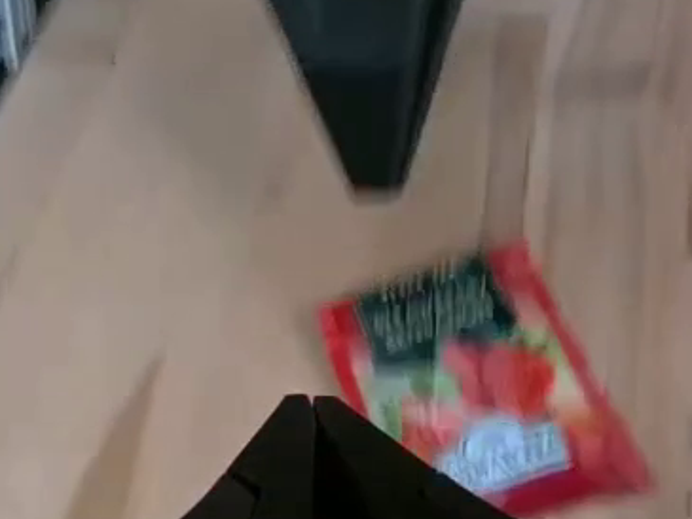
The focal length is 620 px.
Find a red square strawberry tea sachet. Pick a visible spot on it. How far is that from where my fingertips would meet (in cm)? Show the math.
Where the fingertips would meet: at (322, 419), depth ≈ 10.9 cm
Red square strawberry tea sachet: at (463, 372), depth ≈ 17.5 cm
Ahead = object depth − fingertip depth = 17.5 − 10.9 = 6.6 cm
Right of the fingertips ≈ 4.6 cm
Down from the fingertips ≈ -0.2 cm
Total distance = √(ahead² + right² + down²) = √(6.6² + 4.6² + (-0.2)²) = 8.0 cm
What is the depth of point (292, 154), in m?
0.226
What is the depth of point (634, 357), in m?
0.166
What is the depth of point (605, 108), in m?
0.201
